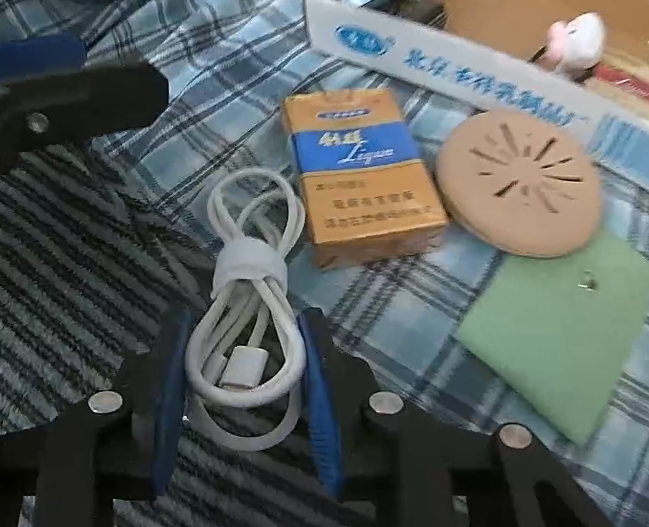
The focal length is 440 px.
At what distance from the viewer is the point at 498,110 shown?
19.7 centimetres

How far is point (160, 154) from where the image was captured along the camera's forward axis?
208 mm

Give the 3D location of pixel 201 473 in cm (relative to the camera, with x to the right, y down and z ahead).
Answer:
(-3.4, 6.4, 11.8)

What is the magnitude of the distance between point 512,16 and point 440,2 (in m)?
0.07

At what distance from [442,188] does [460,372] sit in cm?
7.5

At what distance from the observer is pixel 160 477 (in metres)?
0.07

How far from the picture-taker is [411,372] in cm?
15.7

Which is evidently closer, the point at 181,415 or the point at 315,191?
the point at 181,415

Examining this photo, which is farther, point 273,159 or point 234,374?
point 273,159

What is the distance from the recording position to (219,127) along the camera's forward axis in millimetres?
221

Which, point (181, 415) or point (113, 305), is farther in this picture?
point (113, 305)

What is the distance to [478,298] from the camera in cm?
16.2

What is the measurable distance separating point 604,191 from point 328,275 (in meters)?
0.15

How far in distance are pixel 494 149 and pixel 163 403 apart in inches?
6.71

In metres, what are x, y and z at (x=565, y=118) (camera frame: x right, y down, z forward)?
(0.125, -0.066, 0.190)

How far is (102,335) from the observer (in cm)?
13.6

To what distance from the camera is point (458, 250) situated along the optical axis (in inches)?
7.12
